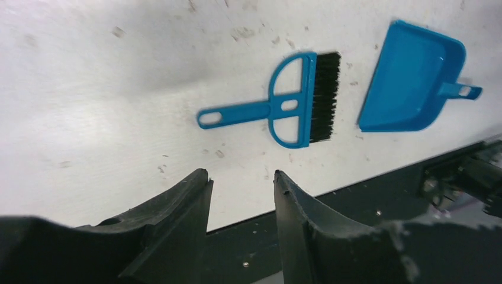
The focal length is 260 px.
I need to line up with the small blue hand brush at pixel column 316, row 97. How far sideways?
Something like 7.8cm right.
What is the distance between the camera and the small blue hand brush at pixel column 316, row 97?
Depth: 28.4cm.
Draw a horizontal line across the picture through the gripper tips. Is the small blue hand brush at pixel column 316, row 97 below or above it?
In the picture, the small blue hand brush at pixel column 316, row 97 is above the gripper tips.
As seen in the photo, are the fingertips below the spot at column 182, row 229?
No.
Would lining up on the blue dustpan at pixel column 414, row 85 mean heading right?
Yes
